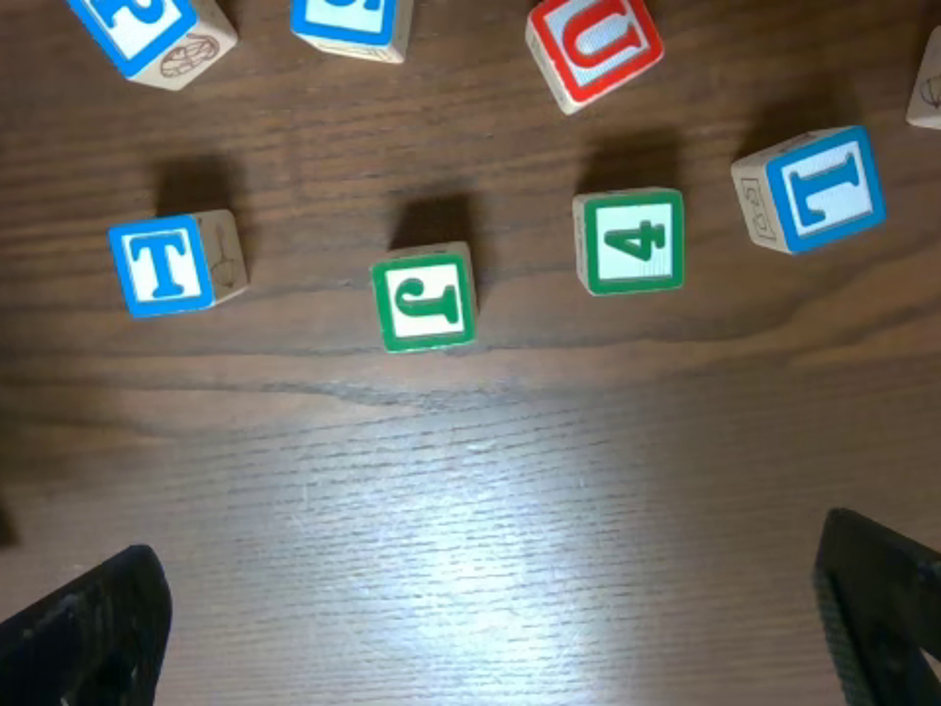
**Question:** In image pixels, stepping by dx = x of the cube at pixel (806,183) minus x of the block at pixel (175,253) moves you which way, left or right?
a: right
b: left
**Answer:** a

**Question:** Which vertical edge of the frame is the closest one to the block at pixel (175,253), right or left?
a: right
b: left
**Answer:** b

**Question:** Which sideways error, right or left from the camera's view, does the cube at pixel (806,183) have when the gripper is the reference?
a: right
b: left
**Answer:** a

